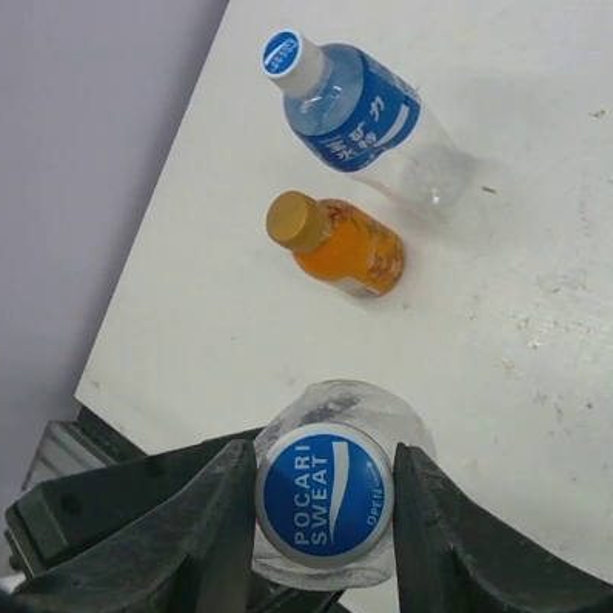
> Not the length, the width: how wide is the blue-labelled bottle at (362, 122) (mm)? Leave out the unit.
70
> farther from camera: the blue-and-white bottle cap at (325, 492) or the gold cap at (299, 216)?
gold cap
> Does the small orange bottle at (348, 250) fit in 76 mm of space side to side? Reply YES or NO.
YES
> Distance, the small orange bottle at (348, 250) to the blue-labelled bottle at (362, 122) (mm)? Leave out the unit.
107
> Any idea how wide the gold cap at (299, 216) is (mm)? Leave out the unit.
46
